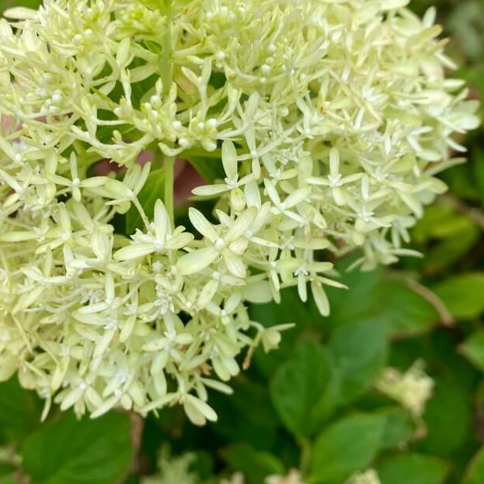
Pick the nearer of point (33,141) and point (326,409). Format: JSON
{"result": "point (33,141)"}
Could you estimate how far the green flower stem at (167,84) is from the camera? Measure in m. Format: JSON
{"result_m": 0.298}
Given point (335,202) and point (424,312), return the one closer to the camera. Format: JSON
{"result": "point (335,202)"}
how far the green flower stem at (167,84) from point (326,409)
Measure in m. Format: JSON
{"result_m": 0.185}
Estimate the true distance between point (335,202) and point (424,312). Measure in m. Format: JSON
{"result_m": 0.191}
